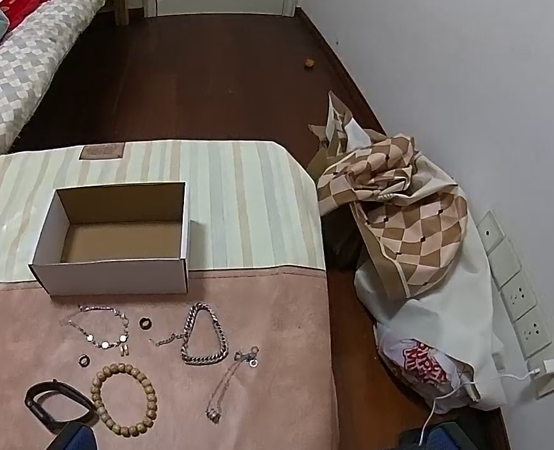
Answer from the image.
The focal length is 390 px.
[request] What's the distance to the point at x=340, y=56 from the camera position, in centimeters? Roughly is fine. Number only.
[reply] 178
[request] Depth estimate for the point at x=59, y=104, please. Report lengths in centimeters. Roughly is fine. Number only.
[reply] 146
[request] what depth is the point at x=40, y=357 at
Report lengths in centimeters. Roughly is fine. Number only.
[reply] 37
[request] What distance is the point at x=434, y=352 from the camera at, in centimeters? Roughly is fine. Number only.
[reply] 72
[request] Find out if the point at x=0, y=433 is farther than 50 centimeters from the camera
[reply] no
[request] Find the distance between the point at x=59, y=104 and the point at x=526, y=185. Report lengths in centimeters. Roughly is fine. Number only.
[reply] 168
